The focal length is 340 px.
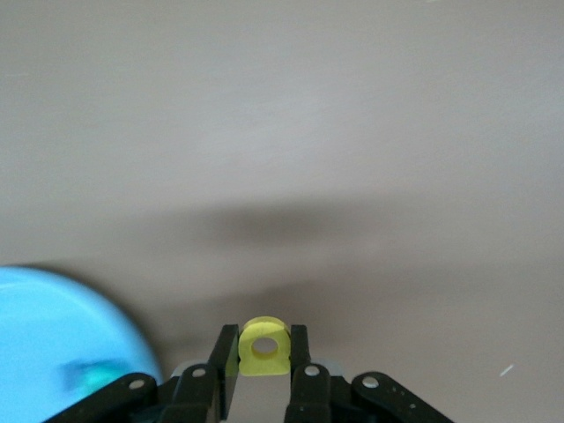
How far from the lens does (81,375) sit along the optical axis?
0.796ft

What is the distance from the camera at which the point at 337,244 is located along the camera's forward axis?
0.25 m

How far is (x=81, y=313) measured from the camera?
0.23 metres

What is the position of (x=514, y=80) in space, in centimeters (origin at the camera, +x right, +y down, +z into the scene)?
(16.5, -9.7, 24.4)

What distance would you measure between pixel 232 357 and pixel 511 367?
24.9cm

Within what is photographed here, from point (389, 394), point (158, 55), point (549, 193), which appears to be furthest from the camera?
point (549, 193)

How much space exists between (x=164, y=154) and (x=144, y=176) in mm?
21

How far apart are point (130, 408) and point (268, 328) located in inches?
2.39

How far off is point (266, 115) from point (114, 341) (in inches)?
7.35

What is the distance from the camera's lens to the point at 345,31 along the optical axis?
0.23 meters

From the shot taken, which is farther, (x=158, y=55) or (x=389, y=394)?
(x=158, y=55)

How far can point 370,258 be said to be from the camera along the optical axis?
9.98 inches

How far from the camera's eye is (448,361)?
26.7cm

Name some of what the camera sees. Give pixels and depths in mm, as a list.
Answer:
- blue plate (53, 335): 240 mm

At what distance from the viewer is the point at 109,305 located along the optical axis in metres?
0.24

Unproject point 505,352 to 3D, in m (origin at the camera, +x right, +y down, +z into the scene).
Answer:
(0.175, 0.109, 0.269)

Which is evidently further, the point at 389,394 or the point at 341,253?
the point at 341,253

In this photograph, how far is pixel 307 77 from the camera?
0.23m
